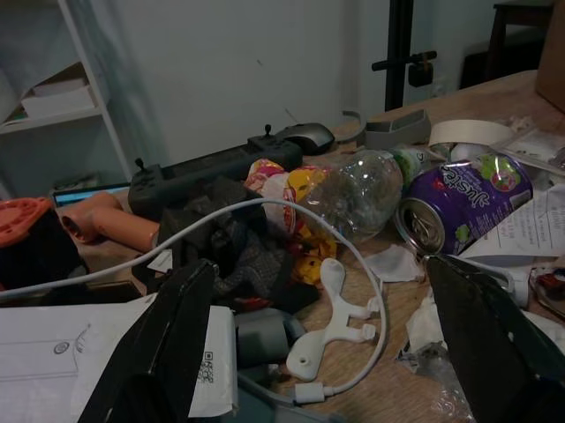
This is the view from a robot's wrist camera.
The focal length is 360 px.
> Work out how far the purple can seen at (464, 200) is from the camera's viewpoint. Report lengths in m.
Somewhere near 0.266 m.
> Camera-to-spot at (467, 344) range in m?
I'd say 0.084 m.
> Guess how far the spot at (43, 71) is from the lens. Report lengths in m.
It's about 1.052 m away.
